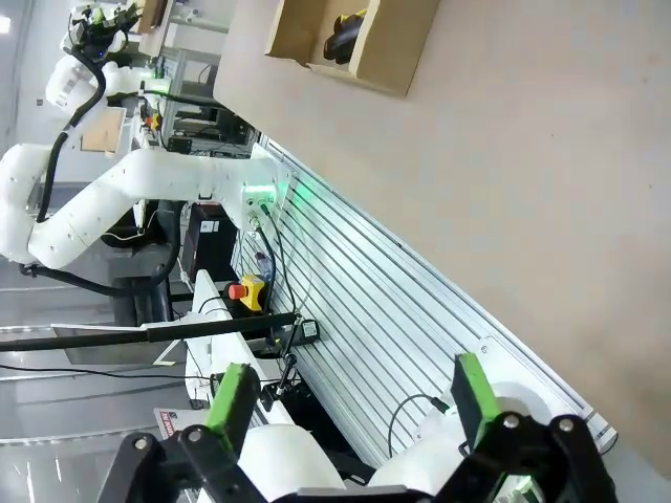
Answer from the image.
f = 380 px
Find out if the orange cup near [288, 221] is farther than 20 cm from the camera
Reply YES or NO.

Not found.

At which pixel can you see any box, and how far away, in centimetres?

[390, 51], 37.4 cm

For this image, determine the depth of point [376, 184].

47.1 cm.

I need to know if point [150, 395] is closer than 800 cm to the camera. Reply YES or NO.

YES.

